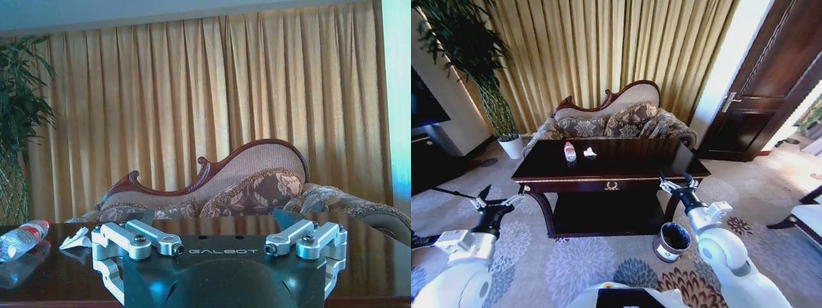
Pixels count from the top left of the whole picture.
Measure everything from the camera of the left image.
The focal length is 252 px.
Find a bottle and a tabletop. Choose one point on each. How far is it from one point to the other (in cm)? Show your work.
Bottle: at (19, 239), depth ≈ 57.9 cm
Tabletop: at (372, 257), depth ≈ 48.3 cm
Difference across the image ≈ 75.6 cm
Depth difference = 57.9 - 48.3 = 9.6 cm
Total distance = √(difference across the image² + depth difference²) = √(75.6² + 9.6²) = 76.2 cm
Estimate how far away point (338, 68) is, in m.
2.474
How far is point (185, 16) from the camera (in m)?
2.451
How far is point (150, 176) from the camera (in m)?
2.591
